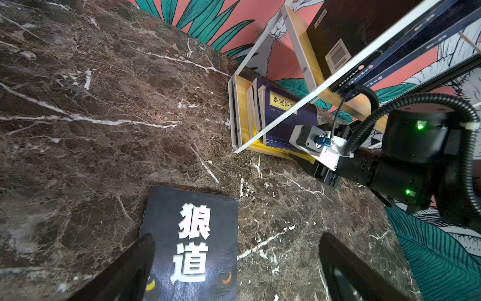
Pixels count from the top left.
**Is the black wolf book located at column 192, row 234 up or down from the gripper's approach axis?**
Down

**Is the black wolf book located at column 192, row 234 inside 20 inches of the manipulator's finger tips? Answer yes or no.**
Yes

